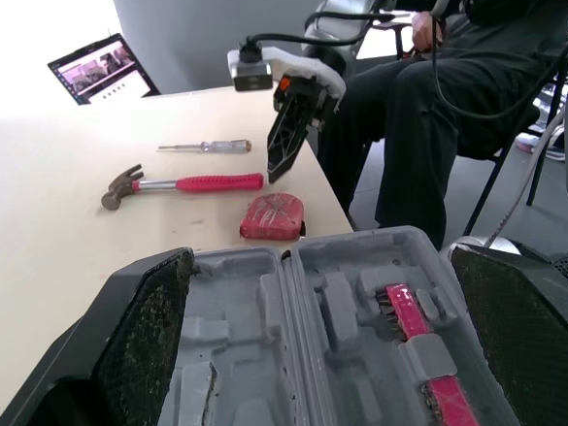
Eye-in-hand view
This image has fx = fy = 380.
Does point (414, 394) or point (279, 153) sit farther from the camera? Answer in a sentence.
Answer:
Of point (414, 394) and point (279, 153), the one sitting further away is point (279, 153).
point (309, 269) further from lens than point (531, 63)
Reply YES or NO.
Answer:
NO.
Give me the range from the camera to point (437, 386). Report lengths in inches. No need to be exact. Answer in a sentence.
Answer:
Point (437, 386) lies at roughly 9 in from the camera.
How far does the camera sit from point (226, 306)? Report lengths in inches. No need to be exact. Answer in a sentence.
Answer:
From where the picture was taken, point (226, 306) is about 11 in away.
